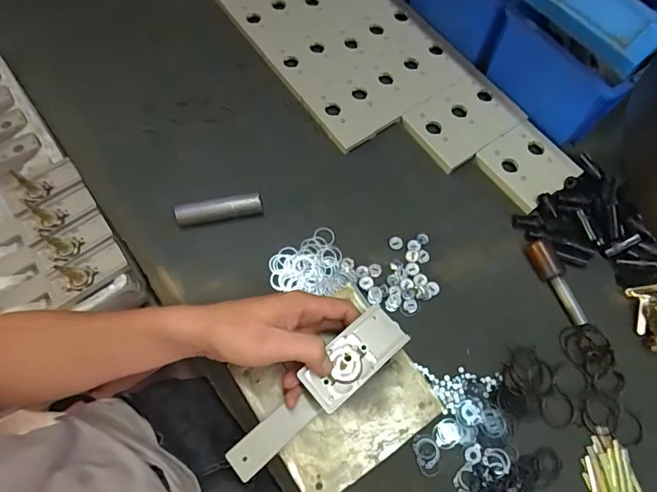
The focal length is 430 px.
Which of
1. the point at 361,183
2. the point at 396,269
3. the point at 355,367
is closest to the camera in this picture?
the point at 355,367

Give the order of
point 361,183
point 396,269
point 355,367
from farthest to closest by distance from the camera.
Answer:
point 361,183, point 396,269, point 355,367

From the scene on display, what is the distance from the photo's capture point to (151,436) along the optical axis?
1.644 feet

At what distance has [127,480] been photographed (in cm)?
40.8

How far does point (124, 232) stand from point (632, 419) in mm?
569

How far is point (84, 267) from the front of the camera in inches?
20.52

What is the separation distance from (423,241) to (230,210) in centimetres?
21.8

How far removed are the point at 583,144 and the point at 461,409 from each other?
34.8cm

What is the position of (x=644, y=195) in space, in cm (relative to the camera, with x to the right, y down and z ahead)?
(36.7, -5.9, 50.2)

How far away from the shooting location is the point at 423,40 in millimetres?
582

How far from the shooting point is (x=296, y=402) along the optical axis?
0.375 m

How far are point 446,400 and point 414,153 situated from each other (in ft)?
0.936

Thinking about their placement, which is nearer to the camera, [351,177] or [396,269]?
[396,269]

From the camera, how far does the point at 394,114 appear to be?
53.6cm

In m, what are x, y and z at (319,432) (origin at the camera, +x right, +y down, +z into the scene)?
(-0.008, 0.169, 0.389)

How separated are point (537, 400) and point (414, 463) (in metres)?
0.134

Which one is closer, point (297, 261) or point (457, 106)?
point (297, 261)

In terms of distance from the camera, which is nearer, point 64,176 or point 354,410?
point 354,410

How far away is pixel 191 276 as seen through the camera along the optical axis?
0.476m

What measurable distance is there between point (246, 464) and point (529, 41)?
519 mm

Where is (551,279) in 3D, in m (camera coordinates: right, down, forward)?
(0.237, 0.036, 0.457)

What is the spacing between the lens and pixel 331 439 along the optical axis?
38.7 centimetres

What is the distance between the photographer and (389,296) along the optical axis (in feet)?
1.489
